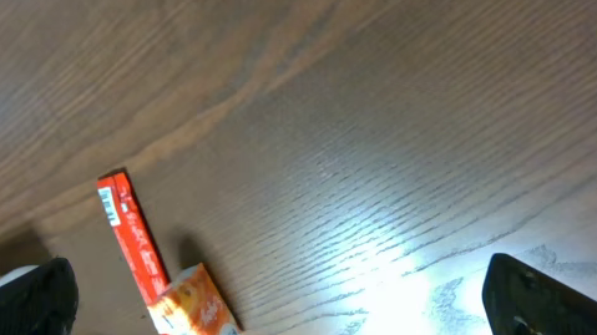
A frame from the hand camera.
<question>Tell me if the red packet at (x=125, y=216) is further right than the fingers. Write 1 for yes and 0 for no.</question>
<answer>0</answer>
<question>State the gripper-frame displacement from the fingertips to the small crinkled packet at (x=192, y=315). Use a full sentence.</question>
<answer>To touch the small crinkled packet at (x=192, y=315), the robot must shift its gripper 6.0 cm left, 16.6 cm down and 14.5 cm forward.</answer>
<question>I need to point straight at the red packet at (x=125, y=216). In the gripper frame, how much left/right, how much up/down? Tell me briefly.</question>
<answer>Shift 12.5 cm left and 12.3 cm down.</answer>
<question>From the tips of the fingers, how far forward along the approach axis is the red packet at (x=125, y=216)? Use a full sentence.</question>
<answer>Along the tool axis, the red packet at (x=125, y=216) sits beyond the tool tip by 21.0 cm.</answer>
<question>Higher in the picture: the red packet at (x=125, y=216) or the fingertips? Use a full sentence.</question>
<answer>The red packet at (x=125, y=216) is higher in the picture.</answer>
